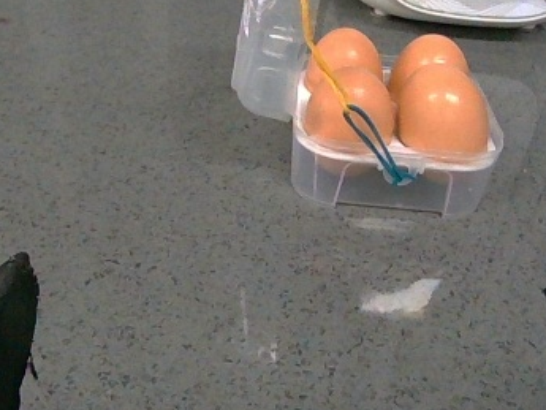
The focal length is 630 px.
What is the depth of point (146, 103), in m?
0.383
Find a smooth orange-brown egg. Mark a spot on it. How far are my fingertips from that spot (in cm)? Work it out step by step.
Where the fingertips would meet: pixel (292, 278), depth ≈ 10.2 cm
Smooth orange-brown egg: pixel (443, 119), depth ≈ 28.3 cm
Ahead = object depth - fingertip depth = 28.3 - 10.2 = 18.1 cm
Right of the fingertips ≈ 8.4 cm
Down from the fingertips ≈ -3.3 cm
Straight-line distance = √(ahead² + right² + down²) = √(18.1² + 8.4² + (-3.3)²) = 20.2 cm
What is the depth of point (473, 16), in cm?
47.6
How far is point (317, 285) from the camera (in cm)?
26.0
